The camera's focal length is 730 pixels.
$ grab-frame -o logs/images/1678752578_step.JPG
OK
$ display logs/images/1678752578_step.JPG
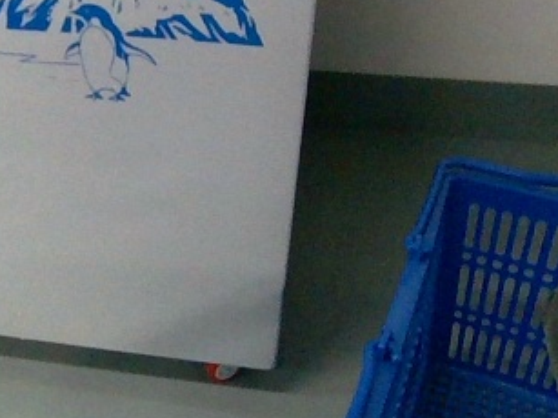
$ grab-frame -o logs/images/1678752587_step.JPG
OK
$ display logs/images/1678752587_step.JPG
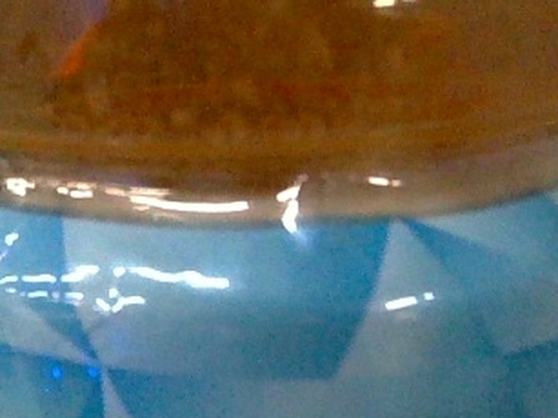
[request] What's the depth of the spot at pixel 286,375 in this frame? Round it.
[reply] 0.07 m
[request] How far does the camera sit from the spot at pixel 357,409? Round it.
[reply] 0.07 m
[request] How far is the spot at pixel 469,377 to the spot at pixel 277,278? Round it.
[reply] 0.03 m
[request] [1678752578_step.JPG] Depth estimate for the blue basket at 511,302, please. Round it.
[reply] 0.75 m
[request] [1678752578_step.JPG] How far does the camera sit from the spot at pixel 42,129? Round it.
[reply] 0.58 m
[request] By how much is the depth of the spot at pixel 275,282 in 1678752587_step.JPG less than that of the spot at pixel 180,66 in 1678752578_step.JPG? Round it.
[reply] 0.46 m
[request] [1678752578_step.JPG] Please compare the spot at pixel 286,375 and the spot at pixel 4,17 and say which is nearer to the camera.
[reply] The spot at pixel 4,17
